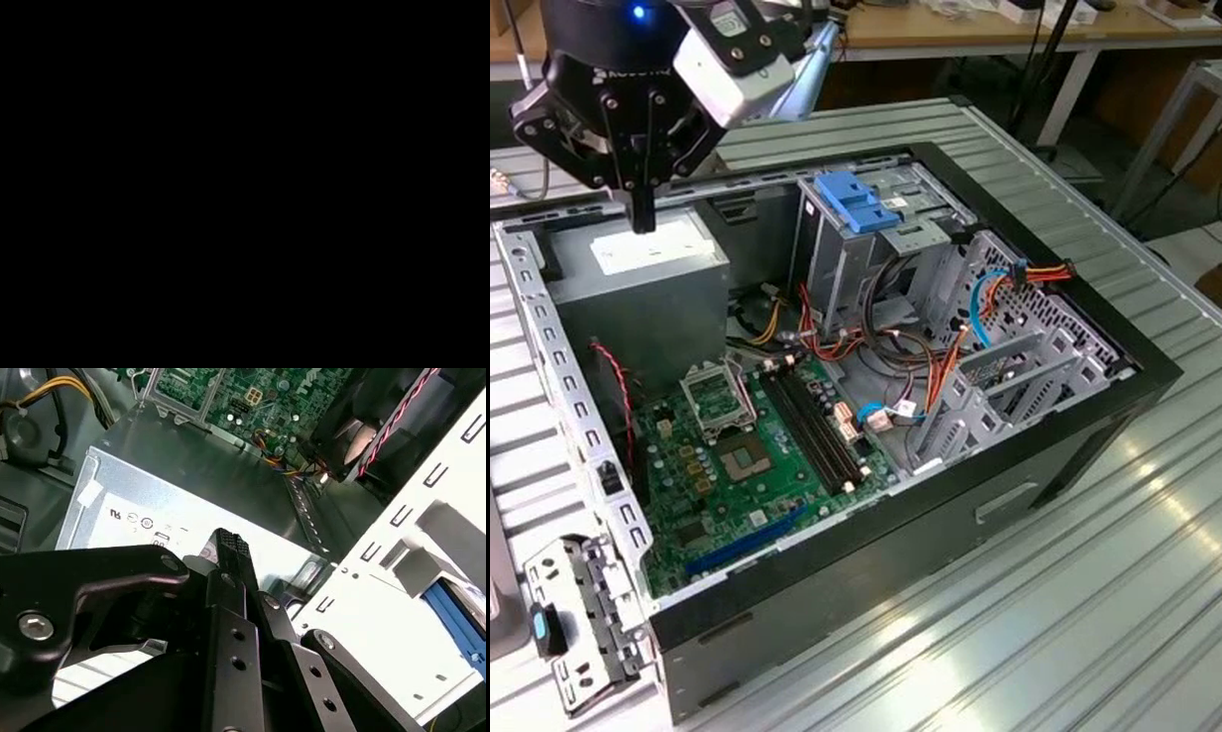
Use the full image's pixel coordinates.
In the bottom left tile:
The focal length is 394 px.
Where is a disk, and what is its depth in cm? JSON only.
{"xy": [470, 637], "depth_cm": 30.1}
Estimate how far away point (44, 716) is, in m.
0.066
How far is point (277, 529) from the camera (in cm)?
21.8
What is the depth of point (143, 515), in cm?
20.7
